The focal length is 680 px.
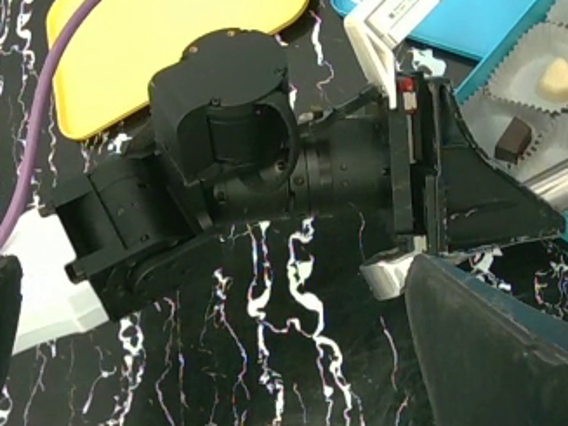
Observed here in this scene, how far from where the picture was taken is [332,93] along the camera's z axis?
0.61m

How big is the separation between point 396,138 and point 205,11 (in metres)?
0.40

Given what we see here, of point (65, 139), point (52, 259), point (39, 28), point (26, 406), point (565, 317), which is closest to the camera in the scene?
point (52, 259)

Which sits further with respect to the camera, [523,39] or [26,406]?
[26,406]

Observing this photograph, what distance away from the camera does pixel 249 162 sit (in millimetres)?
357

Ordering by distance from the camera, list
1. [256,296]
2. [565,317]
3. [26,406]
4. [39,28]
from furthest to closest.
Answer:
1. [39,28]
2. [26,406]
3. [256,296]
4. [565,317]

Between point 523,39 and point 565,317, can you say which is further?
point 523,39

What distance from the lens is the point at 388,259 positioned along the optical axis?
1.371ft

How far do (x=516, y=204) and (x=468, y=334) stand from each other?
0.31m

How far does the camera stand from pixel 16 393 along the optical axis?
64.0 cm

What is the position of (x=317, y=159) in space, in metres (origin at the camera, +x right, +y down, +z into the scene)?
(0.018, -0.031, 0.387)

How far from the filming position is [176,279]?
38.4 centimetres

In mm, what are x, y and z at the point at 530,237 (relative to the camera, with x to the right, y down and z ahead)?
(142, 14, 411)

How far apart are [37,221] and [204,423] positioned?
0.848 feet

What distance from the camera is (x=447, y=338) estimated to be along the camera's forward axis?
0.13m

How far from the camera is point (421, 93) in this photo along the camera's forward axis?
0.38m

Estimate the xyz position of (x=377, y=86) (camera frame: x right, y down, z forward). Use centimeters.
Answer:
(5.2, -7.2, 38.8)

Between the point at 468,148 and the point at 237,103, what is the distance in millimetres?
140

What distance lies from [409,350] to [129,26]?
47.1 centimetres

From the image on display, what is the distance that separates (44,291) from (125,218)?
0.06m

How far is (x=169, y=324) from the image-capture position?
596mm

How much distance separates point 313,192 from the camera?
39.1 cm

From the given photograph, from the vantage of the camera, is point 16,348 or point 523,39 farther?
point 523,39
